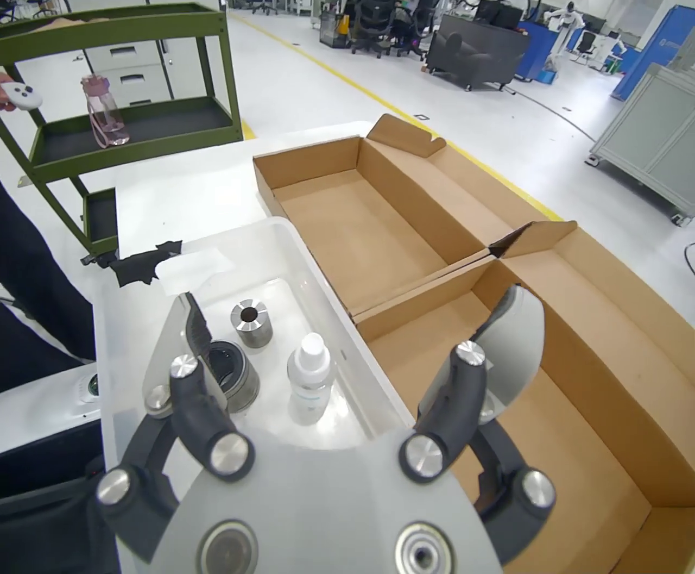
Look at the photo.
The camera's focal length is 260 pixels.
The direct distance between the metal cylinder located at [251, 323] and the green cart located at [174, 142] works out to 0.907 metres.
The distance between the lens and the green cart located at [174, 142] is 0.868 metres.
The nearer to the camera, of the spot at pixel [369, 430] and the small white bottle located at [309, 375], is the small white bottle located at [309, 375].
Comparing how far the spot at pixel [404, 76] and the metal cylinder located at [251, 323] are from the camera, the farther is the spot at pixel [404, 76].
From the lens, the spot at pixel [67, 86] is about 2.349 metres away.
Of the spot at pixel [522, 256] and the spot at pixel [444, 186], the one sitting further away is the spot at pixel [444, 186].
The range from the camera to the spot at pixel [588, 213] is 1.612 metres.
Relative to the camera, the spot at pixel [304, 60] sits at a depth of 3.258 metres.
